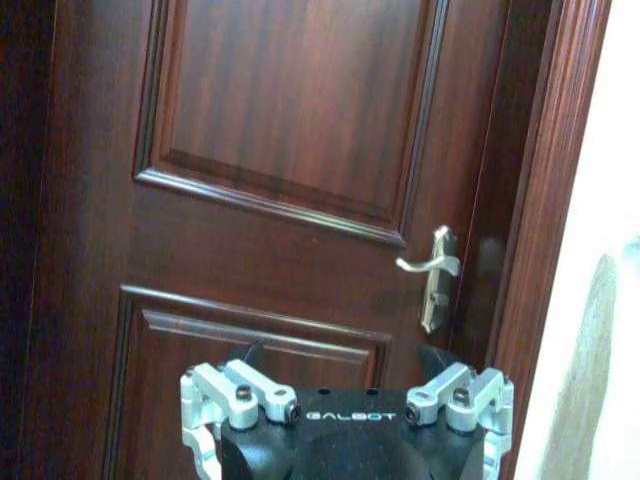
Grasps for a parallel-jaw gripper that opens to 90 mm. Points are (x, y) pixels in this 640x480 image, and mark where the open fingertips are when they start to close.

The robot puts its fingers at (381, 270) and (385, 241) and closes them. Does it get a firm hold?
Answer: No

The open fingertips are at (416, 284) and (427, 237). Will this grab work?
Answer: Yes

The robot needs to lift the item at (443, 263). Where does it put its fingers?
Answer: [[419, 274], [422, 248]]

